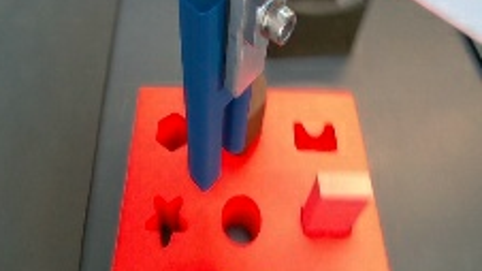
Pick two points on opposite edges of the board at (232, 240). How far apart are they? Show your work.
Actual size ~ 22.9 cm
Opposite edges: (118, 240), (382, 240)
Size in the image = 382 - 118 = 264 px
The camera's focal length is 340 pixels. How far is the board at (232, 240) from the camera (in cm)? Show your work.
Distance from the camera = focal length * actual size / size in the image = 340 * 22.9 / 264 = 29.5 cm
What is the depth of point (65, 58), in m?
0.387
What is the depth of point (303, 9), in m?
0.486
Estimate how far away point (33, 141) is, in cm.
32.6
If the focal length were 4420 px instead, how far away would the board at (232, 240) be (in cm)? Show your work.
Distance from the camera = focal length * actual size / size in the image = 4420 * 22.9 / 264 = 383.4 cm
